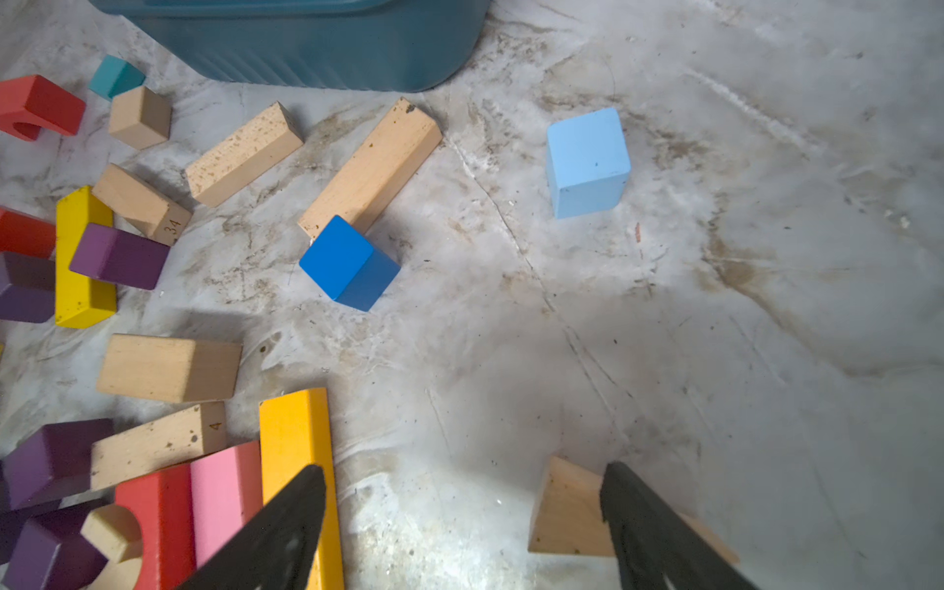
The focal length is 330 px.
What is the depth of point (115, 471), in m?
0.178
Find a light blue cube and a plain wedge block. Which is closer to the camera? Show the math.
Light blue cube: at (588, 164), depth ≈ 13.6 cm
Plain wedge block: at (567, 511), depth ≈ 11.3 cm
Compare the depths: 11.3 < 13.6
Closer: plain wedge block
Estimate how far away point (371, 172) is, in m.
0.178
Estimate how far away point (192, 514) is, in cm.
16.1
